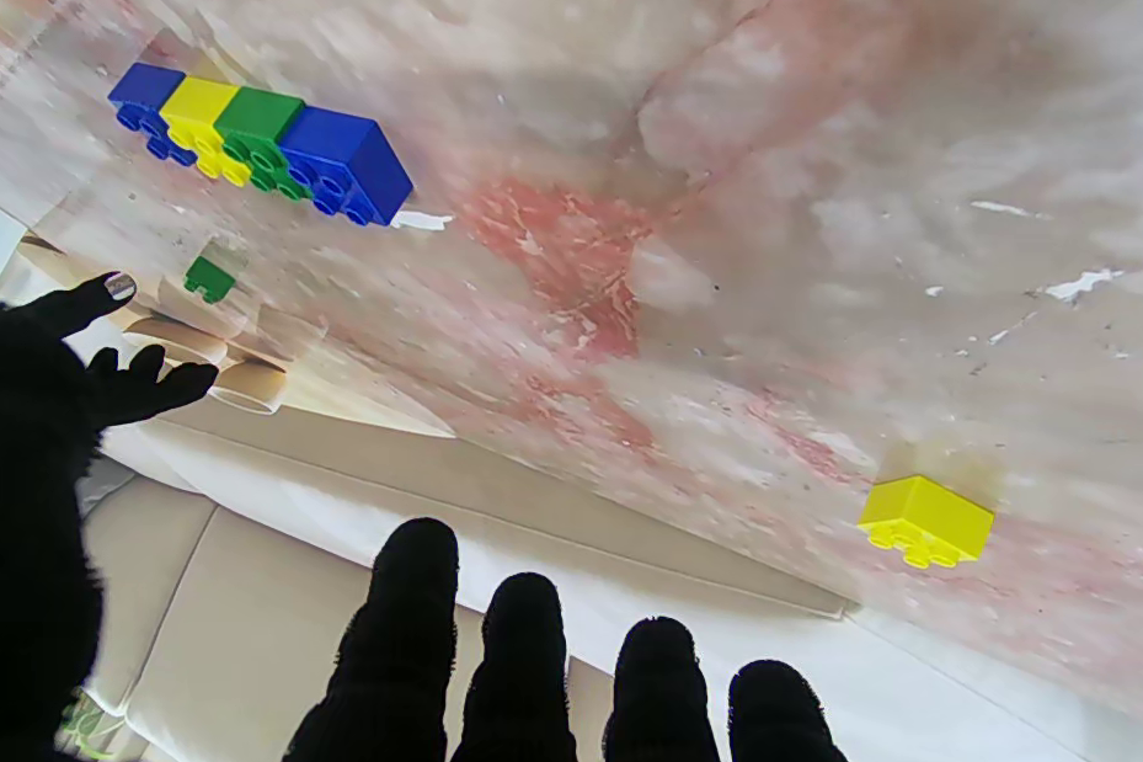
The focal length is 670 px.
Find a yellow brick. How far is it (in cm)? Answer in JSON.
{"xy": [924, 522], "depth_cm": 24.7}
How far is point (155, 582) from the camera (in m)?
0.703
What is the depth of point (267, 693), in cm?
60.4
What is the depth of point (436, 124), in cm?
20.0
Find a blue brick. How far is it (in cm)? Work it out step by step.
Location: (334, 143)
Endpoints: (302, 112), (391, 218)
Span in pixels = √((391 − 302)² + (218 − 112)²) = 138 px
Physical span ≈ 4.4 cm
Depth = focal length × physical span ÷ span in pixels = 670 × 4.4 ÷ 138 = 21.4 cm
